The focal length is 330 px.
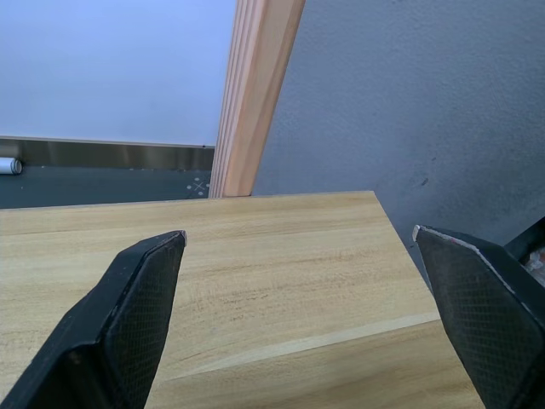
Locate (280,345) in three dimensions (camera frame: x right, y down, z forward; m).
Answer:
(0.004, 0.076, 0.176)

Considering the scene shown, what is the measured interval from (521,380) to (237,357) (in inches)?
5.17

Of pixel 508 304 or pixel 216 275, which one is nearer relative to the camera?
pixel 508 304

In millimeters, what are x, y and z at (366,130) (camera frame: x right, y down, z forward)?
(163, -124, 577)

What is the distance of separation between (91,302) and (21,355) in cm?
12.9

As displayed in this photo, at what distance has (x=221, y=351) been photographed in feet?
0.551

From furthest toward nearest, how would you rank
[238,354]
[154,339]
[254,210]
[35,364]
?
[254,210], [238,354], [154,339], [35,364]

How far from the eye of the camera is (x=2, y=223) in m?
0.194

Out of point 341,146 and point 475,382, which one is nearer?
point 475,382

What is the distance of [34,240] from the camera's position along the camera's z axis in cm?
19.1

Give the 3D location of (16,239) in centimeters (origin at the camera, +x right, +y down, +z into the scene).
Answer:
(-14.8, 2.1, 18.9)

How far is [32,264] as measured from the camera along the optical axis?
18.1 cm

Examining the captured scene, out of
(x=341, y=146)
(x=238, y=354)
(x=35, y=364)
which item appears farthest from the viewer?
(x=341, y=146)

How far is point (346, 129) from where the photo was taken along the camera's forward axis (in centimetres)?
55.5

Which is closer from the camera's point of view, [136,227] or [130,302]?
[130,302]

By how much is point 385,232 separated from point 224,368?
15.0 cm

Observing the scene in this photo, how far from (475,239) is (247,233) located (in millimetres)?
155

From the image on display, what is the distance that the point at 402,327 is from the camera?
0.198 metres

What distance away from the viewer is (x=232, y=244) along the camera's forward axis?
21.3cm

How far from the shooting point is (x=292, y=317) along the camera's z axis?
187 mm

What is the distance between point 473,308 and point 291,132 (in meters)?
0.461

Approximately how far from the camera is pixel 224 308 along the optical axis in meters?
0.183

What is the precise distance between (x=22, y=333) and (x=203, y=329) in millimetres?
86
